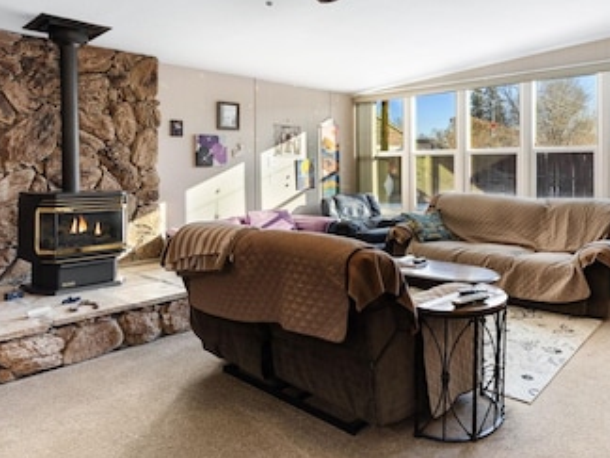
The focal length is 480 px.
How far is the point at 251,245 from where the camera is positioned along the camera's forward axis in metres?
2.58

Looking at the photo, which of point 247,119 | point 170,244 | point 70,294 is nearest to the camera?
point 170,244

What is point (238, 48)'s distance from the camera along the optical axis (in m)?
4.85

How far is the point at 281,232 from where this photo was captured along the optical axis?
8.15 ft

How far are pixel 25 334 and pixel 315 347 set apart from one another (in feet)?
6.64

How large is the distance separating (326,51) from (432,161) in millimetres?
2241

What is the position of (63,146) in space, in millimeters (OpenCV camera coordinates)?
(-1895, -714, 4465)

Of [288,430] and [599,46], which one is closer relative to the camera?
[288,430]

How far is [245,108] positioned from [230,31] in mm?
1500

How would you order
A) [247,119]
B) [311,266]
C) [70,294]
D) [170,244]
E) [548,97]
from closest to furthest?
[311,266], [170,244], [70,294], [548,97], [247,119]

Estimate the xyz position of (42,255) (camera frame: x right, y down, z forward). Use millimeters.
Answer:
(-1894, 166, 4231)

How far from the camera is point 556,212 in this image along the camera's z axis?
14.2ft

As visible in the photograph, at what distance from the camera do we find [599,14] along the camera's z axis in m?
3.72

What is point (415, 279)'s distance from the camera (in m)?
3.39

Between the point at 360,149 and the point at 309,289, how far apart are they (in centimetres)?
507

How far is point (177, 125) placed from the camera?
539 centimetres

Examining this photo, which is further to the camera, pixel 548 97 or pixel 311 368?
pixel 548 97

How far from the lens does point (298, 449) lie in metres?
2.31

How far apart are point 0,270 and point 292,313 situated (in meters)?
3.34

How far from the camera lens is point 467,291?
238 centimetres

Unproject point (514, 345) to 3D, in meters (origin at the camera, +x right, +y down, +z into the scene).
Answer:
(1.48, 0.82, 3.19)

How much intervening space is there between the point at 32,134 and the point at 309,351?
349cm

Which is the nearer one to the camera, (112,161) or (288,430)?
(288,430)
